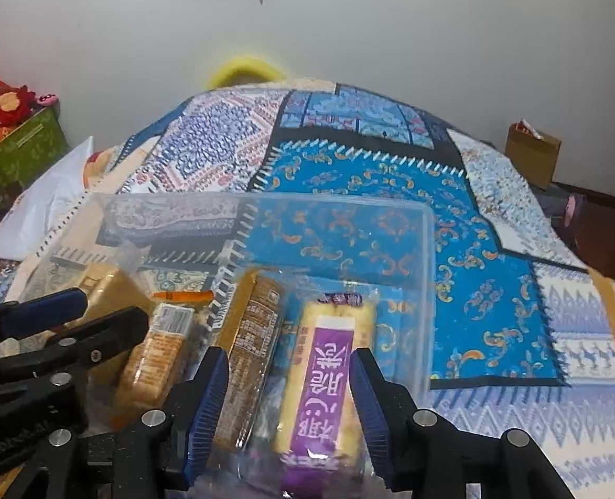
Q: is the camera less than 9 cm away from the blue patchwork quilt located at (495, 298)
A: No.
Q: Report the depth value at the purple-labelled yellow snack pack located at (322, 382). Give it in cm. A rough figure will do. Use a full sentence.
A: The estimated depth of the purple-labelled yellow snack pack located at (322, 382) from the camera is 16 cm.
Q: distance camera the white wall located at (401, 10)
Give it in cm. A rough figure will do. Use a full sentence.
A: The white wall located at (401, 10) lies at roughly 88 cm from the camera.
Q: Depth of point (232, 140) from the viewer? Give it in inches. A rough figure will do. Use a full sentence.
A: Point (232, 140) lies at roughly 15 in from the camera.
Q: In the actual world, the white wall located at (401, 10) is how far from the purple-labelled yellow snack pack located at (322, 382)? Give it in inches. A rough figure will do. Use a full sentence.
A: Measured in 3D, the distance from the white wall located at (401, 10) to the purple-labelled yellow snack pack located at (322, 382) is 48 in.
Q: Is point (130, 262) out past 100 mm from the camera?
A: Yes.
